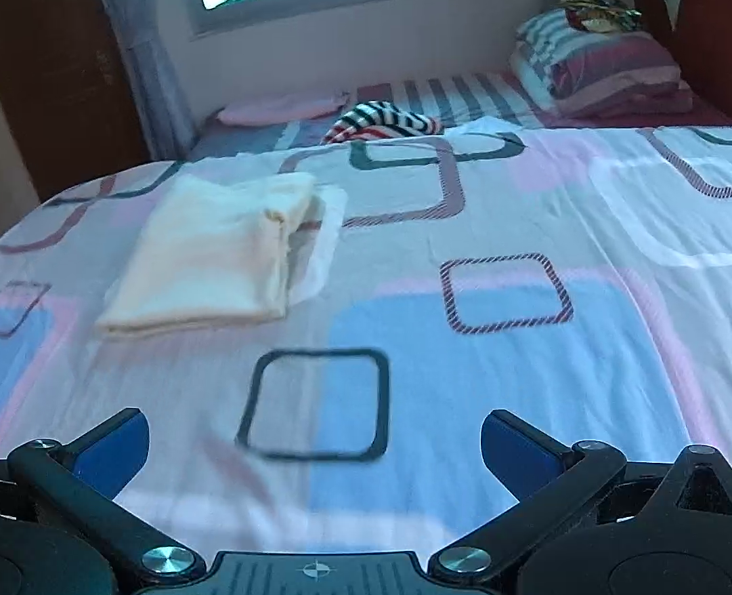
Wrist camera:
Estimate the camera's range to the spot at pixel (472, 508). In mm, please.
242 millimetres

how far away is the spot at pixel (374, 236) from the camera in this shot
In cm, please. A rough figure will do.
48 centimetres

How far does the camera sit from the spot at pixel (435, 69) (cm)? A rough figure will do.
201 centimetres

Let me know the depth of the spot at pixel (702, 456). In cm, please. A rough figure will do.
8 centimetres

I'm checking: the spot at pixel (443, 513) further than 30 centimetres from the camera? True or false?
false

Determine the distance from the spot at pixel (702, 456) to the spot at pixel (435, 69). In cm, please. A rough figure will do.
219 centimetres

